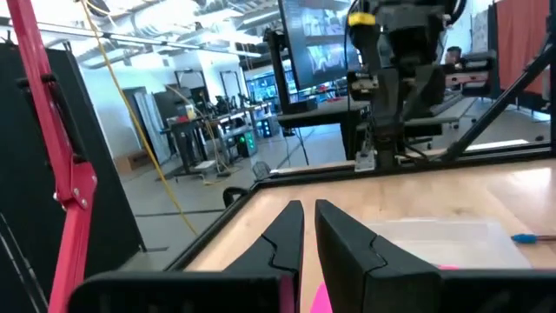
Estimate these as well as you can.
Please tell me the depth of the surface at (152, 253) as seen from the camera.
2.47m, roughly.
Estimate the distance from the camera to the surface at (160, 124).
Estimated at 4.84m.
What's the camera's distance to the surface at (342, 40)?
It's about 1.49m away.
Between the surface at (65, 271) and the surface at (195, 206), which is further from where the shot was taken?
That's the surface at (195, 206).
